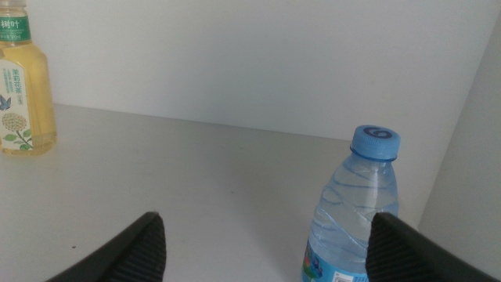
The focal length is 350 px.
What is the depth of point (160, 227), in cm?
11.1
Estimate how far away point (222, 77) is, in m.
0.619
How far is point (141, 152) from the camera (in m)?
0.519
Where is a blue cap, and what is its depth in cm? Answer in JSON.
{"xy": [376, 140], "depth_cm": 23.4}
